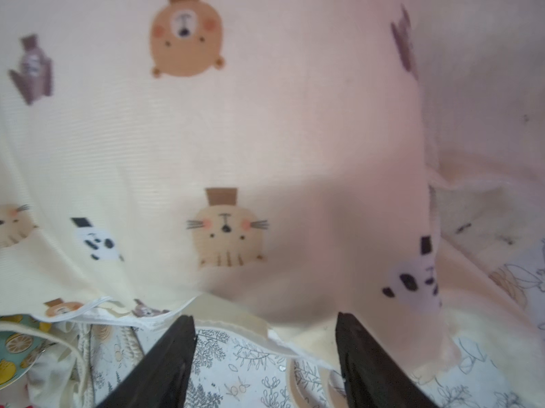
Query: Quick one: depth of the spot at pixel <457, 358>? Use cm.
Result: 13.9 centimetres
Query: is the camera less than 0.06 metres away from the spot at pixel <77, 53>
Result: nope
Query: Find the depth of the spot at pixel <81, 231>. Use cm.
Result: 12.1 centimetres
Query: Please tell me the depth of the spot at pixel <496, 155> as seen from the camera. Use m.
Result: 0.133 metres
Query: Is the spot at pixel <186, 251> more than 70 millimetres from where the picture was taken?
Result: yep
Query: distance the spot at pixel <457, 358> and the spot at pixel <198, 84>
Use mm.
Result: 192 millimetres
